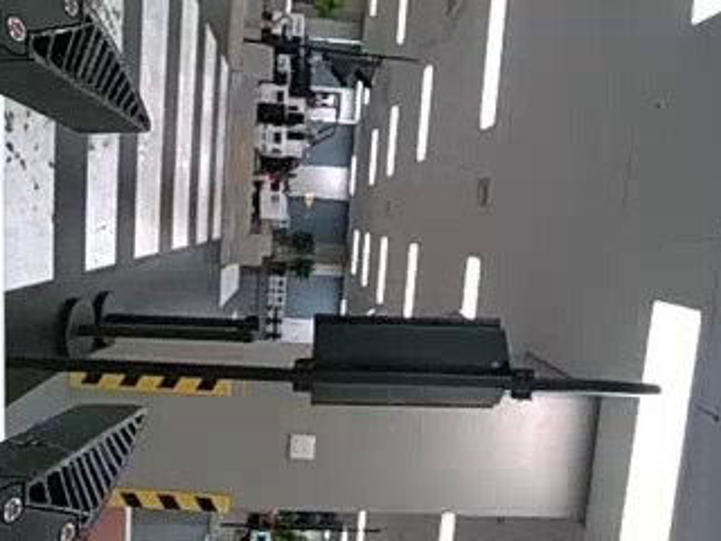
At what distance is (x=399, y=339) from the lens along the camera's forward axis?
1785 mm

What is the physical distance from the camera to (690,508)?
200.5 cm

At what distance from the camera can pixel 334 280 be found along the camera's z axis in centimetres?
1156.2

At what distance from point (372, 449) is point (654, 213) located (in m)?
1.761

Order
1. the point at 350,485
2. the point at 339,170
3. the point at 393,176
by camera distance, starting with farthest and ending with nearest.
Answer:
the point at 339,170, the point at 393,176, the point at 350,485

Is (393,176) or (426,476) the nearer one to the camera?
(426,476)

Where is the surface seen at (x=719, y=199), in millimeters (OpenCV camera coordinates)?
(1379, -274, 1965)

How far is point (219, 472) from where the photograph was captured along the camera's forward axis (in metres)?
2.433

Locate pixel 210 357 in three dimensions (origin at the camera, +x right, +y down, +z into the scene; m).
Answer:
(-0.848, 0.492, 2.706)

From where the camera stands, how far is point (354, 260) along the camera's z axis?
35.222ft

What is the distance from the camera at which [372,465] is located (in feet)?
8.294

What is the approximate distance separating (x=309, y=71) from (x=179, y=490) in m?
8.789

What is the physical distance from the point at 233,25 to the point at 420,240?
3684mm

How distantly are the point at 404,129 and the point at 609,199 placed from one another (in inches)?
213.86

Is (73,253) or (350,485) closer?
(73,253)

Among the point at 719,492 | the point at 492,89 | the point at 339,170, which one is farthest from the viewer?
the point at 339,170

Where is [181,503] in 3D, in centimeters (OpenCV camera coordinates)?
(-91.4, 119.3, 242.0)

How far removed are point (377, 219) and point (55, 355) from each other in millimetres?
7488

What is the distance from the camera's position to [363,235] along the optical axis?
10.339 meters

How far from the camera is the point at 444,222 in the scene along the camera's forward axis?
219.68 inches

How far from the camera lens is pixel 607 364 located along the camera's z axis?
2596mm

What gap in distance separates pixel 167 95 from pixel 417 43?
4.712 m
